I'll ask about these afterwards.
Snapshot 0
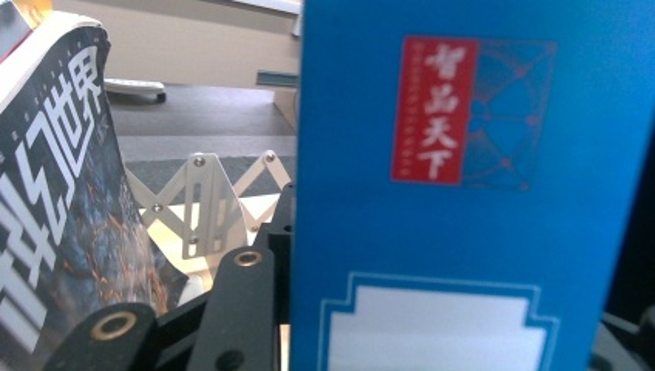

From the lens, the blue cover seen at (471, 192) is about 4.9 centimeters away.
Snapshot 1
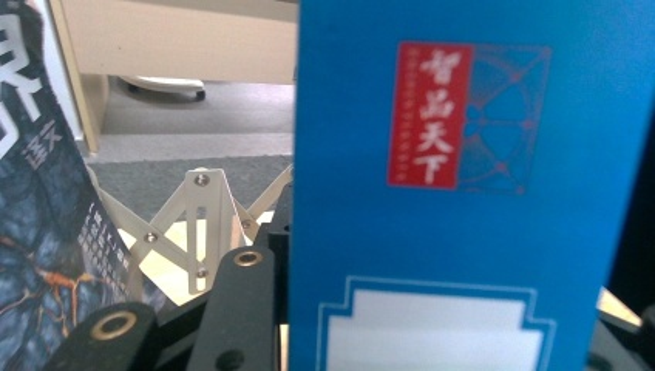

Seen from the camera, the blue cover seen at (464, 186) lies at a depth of 4.8 centimeters.
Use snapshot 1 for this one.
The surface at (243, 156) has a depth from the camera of 156.7 centimeters.
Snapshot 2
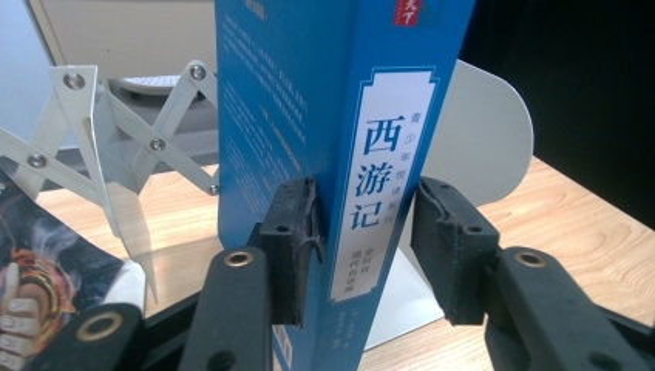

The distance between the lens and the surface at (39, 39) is 106.0 centimeters.
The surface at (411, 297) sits 26.6 centimeters from the camera.
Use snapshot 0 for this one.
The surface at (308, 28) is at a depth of 4.6 centimeters.
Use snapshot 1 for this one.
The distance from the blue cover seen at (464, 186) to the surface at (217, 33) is 139.9 centimeters.
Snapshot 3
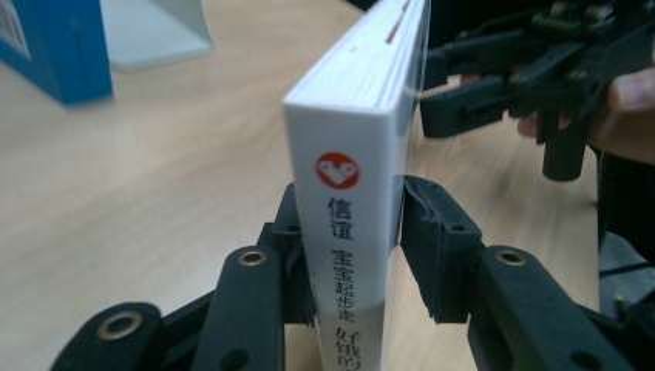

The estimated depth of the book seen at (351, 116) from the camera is 5.0 centimeters.
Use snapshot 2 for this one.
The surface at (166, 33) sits 121.2 centimeters from the camera.
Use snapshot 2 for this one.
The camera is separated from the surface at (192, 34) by 124.9 centimeters.
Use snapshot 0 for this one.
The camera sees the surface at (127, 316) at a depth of 6.3 centimeters.
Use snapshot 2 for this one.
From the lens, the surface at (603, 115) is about 94.8 centimeters away.
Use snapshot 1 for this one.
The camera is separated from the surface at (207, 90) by 199.4 centimeters.
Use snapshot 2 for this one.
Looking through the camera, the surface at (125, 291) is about 24.6 centimeters away.
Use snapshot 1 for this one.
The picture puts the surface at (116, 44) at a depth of 115.9 centimeters.
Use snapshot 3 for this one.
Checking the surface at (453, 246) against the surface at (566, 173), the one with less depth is the surface at (453, 246).
